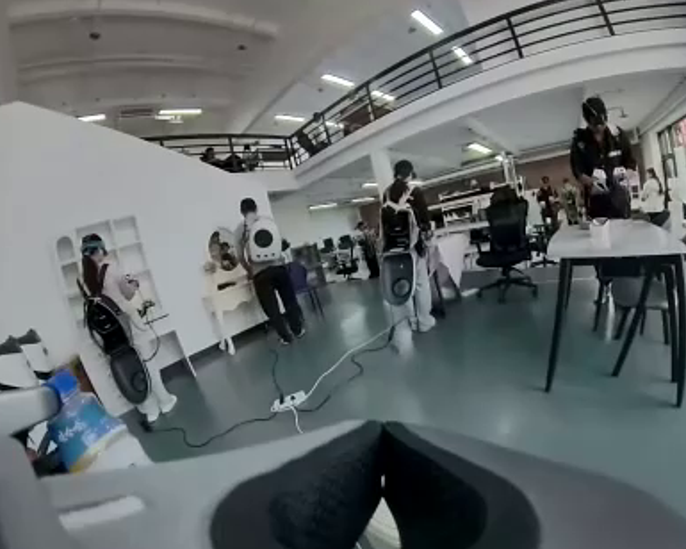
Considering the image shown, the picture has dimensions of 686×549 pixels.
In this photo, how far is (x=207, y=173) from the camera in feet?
11.61

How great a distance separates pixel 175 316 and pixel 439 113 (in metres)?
4.49

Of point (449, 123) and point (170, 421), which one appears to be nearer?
point (170, 421)

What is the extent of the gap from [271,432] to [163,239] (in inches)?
104.19

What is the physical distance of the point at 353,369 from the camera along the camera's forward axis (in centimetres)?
200.6

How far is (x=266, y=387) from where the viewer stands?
208.2 cm

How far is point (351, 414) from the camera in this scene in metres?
1.48

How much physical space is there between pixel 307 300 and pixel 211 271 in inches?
78.73

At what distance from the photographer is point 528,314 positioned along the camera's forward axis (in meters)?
2.00

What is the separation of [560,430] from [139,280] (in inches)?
149.61

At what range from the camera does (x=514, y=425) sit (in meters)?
0.98

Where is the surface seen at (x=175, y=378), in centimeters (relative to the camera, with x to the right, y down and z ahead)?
(-193.4, 114.7, 276.2)

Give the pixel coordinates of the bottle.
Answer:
[79,430]

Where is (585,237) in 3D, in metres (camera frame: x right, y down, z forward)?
(1.338, -0.226, 1.141)

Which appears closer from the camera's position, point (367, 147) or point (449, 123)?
point (449, 123)

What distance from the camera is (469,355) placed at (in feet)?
5.58

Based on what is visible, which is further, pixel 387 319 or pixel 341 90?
pixel 341 90

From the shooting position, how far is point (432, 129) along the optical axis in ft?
12.58
